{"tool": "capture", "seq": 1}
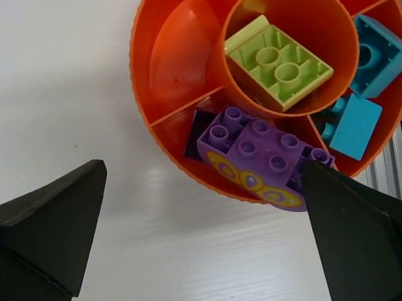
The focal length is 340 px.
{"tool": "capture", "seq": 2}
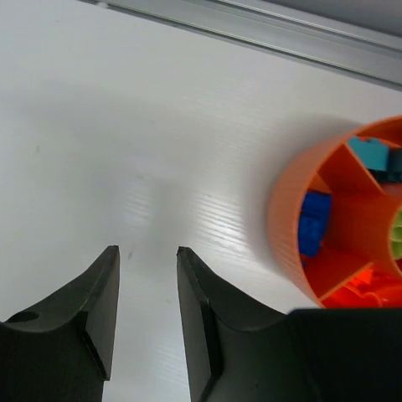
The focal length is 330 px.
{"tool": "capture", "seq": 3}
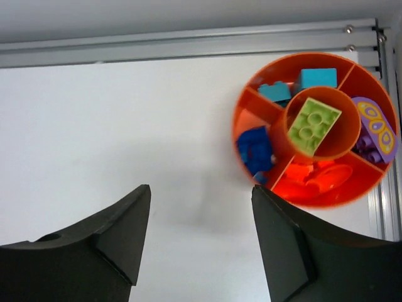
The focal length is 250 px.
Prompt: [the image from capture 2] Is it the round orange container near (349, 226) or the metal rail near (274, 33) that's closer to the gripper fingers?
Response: round orange container

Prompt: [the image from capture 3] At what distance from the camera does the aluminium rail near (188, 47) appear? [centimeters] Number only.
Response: 35.3

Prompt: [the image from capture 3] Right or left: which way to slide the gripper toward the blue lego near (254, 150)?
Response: right

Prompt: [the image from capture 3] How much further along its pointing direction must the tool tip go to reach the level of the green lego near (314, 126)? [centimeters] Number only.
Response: 9.0

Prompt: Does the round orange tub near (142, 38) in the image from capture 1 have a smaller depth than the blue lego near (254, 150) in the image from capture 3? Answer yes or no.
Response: Yes

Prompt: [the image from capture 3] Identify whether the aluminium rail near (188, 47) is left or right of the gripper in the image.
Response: left

